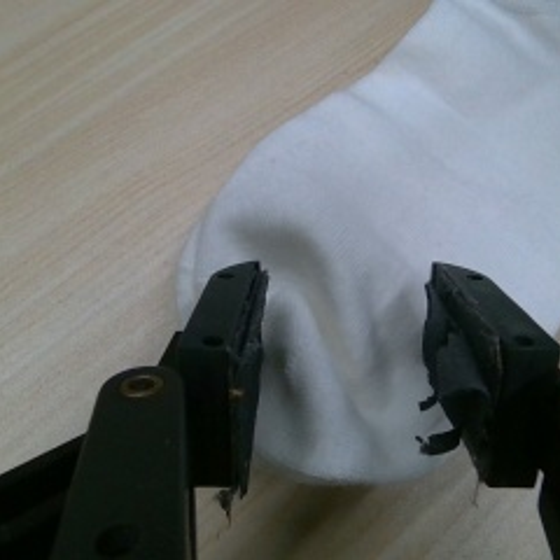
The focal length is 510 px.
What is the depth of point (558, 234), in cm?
12.6
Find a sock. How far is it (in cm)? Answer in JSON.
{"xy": [460, 150], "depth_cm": 13.2}
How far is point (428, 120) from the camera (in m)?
0.135
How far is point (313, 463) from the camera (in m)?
0.089
